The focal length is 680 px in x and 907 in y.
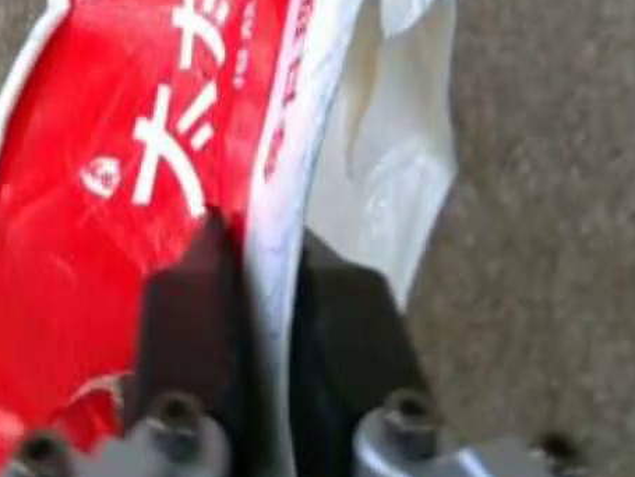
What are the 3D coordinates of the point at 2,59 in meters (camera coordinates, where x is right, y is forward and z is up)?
(-0.085, 0.173, 0.037)

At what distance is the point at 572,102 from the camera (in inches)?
6.23

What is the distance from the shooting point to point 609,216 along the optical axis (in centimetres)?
15.2

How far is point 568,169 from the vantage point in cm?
15.5

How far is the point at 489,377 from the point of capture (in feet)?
0.481

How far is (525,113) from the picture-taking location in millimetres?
159

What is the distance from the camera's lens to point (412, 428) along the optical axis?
0.288 ft

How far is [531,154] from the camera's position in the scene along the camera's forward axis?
156mm

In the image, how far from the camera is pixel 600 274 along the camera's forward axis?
0.491ft

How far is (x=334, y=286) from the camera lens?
0.110 m
